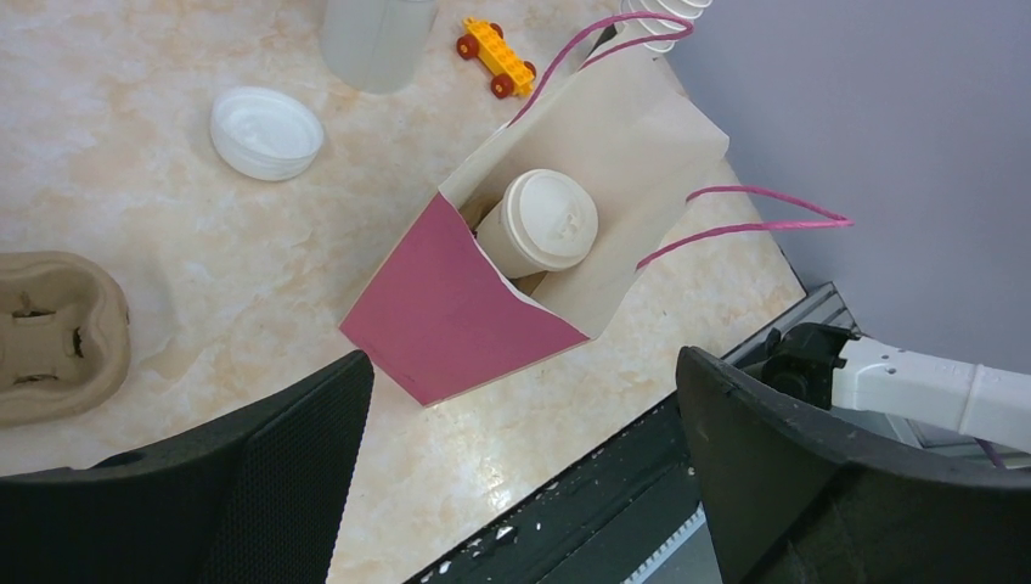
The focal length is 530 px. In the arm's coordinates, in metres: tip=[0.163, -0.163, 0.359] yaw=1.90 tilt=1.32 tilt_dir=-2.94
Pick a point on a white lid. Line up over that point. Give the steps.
White lid: pixel (548, 206)
Where the gripper would land: (343, 468)
Gap right in the image: about 0.119 m
Gap up in the image: about 0.203 m
Image right, in the arm's axes = (cos(yaw), sin(yaw)) = (cos(1.90), sin(1.90)) = (-0.323, 0.946)
Image up, in the arm's axes = (-sin(yaw), cos(yaw)) = (-0.946, -0.323)
Move = gap right * image right + gap up * image up = 0.119 * (-0.323, 0.946) + 0.203 * (-0.946, -0.323) = (-0.230, 0.047) m
New position = tip + move = (0.163, -0.163) + (-0.230, 0.047) = (-0.067, -0.116) m
Distance to move = sqrt((-0.230)^2 + 0.047^2) = 0.235 m
Already lined up (within 0.02 m)? 0.235 >= 0.02, so no
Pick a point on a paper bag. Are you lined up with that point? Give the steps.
Paper bag: pixel (445, 325)
Where the gripper would land: (343, 468)
Gap right in the image: about 0.028 m
Gap up in the image: about 0.073 m
Image right, in the arm's axes = (cos(yaw), sin(yaw)) = (cos(1.90), sin(1.90)) = (-0.323, 0.946)
Image up, in the arm's axes = (-sin(yaw), cos(yaw)) = (-0.946, -0.323)
Move = gap right * image right + gap up * image up = 0.028 * (-0.323, 0.946) + 0.073 * (-0.946, -0.323) = (-0.078, 0.003) m
New position = tip + move = (0.163, -0.163) + (-0.078, 0.003) = (0.085, -0.160) m
Distance to move = sqrt((-0.078)^2 + 0.003^2) = 0.078 m
Lined up (within 0.02 m)? 0.078 >= 0.02, so no
